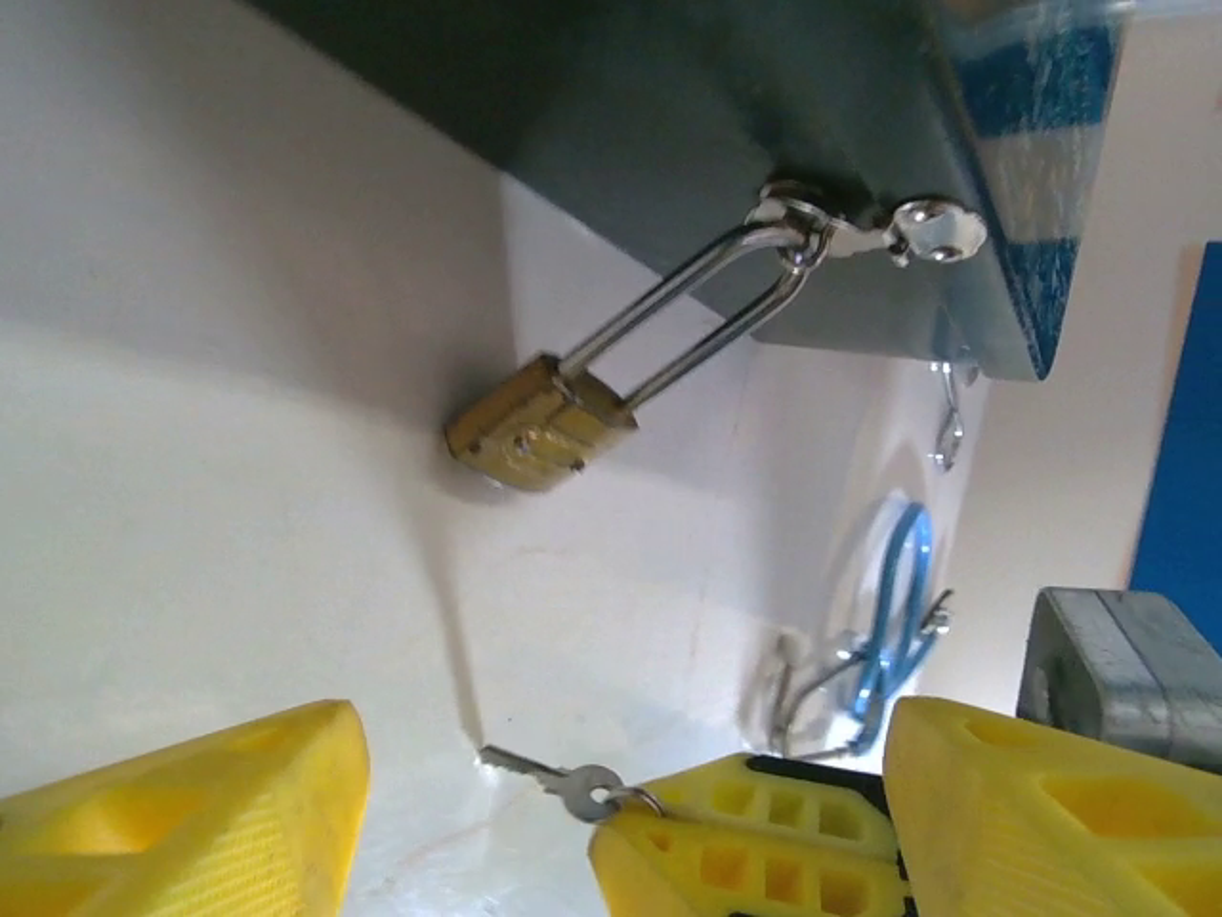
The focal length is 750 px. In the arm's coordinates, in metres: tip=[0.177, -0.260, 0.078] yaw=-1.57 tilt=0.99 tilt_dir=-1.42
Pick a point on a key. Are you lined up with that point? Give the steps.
Key: pixel (554, 780)
Spot straight below the gripper: (313, 600)
Error right in the picture ≈ 0.051 m
Error up in the picture ≈ -0.073 m
Picture right, in the arm's axes = (cos(yaw), sin(yaw)) = (cos(-1.57), sin(-1.57)) = (0.001, -1.000)
Picture up, in the arm's axes = (-sin(yaw), cos(yaw)) = (1.000, 0.001)
Move = error right × picture right + error up × picture up = 0.051 × (0.001, -1.000) + (-0.073) × (1.000, 0.001) = (-0.073, -0.051) m
Target = tip + move = (0.177, -0.260) + (-0.073, -0.051) = (0.104, -0.311) m
Length of the move = √((-0.073)² + (-0.051)²) = 0.089 m
Lined up (within 0.02 m)? 0.089 ≥ 0.02, so no
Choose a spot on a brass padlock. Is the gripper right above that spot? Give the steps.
Brass padlock: pixel (541, 430)
Spot straight below the gripper: (313, 600)
Error right in the picture ≈ 0.038 m
Error up in the picture ≈ 0.023 m
Picture right, in the arm's axes = (cos(yaw), sin(yaw)) = (cos(-1.57), sin(-1.57)) = (0.001, -1.000)
Picture up, in the arm's axes = (-sin(yaw), cos(yaw)) = (1.000, 0.001)
Move = error right × picture right + error up × picture up = 0.038 × (0.001, -1.000) + 0.023 × (1.000, 0.001) = (0.023, -0.038) m
Target = tip + move = (0.177, -0.260) + (0.023, -0.038) = (0.200, -0.298) m
Length of the move = √(0.023² + (-0.038)²) = 0.044 m
Lined up (within 0.02 m)? 0.044 ≥ 0.02, so no
